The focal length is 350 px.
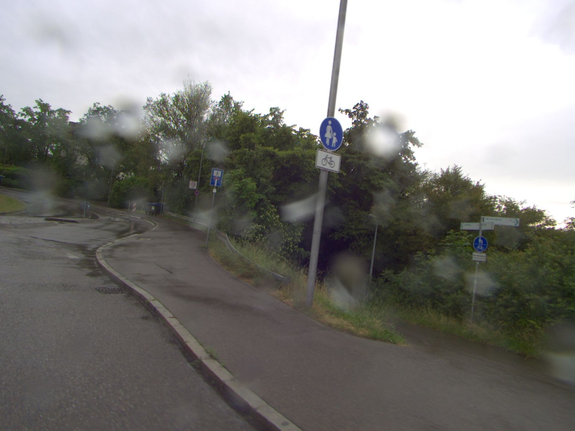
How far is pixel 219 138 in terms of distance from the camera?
64.9 ft

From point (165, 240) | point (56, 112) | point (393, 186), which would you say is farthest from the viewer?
point (56, 112)

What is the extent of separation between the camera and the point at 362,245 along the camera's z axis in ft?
56.7

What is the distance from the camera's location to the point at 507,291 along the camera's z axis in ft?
30.0

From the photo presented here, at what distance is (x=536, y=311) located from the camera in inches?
328

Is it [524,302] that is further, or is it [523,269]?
[523,269]

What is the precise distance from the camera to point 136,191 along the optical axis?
4690 centimetres

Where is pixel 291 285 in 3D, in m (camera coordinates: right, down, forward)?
(0.09, 1.46, 7.58)

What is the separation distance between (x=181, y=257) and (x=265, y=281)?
3.94 meters

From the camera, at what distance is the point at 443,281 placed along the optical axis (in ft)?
37.9

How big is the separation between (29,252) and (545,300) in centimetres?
1275

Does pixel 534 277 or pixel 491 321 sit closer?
pixel 534 277

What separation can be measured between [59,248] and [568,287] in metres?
13.3

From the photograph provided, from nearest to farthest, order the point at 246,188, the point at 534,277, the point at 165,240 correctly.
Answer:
the point at 534,277 → the point at 246,188 → the point at 165,240

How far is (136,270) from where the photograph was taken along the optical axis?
809 centimetres

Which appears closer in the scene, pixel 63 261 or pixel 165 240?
pixel 63 261

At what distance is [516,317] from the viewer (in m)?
8.90

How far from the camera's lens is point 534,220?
14.6 m

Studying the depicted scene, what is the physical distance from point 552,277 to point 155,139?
35585 mm

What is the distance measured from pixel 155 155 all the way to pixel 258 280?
33.5 m

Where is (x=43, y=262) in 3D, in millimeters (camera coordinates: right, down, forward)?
(-5672, 1062, 8236)

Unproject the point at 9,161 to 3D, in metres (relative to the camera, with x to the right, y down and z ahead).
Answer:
(-52.57, -9.84, 67.37)

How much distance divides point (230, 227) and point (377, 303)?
6.51 m
